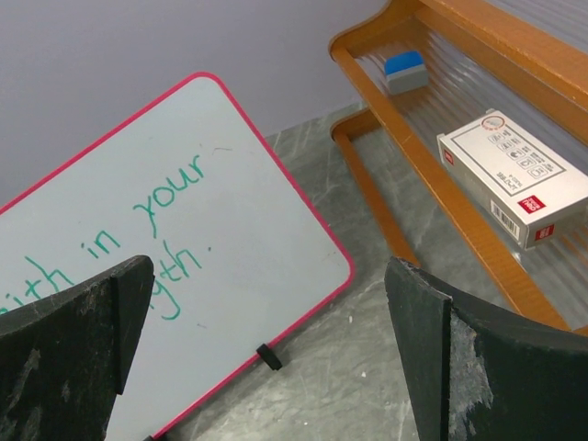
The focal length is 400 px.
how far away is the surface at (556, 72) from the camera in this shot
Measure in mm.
It's about 201 mm away.

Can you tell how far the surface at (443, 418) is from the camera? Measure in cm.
9.8 cm, roughly.

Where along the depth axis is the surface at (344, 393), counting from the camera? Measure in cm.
It's about 42.2 cm away.

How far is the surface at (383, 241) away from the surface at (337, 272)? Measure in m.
Roughly 0.094 m in a straight line.

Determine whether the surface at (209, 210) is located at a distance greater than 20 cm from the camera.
yes

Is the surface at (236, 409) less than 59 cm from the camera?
yes

